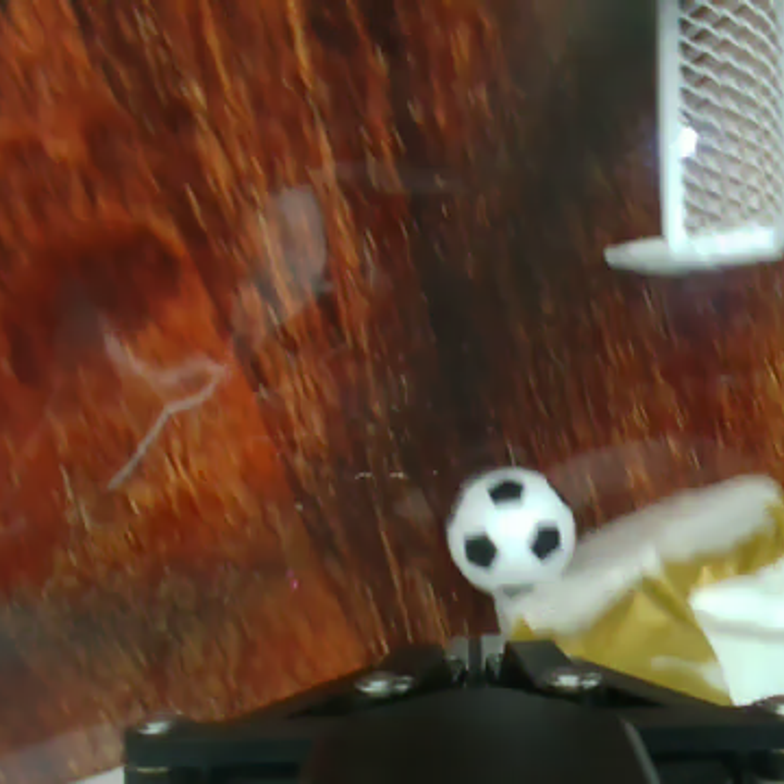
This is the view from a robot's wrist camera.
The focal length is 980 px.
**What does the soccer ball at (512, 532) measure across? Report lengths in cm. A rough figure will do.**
4 cm.

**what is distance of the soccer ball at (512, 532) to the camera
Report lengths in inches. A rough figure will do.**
11 in.

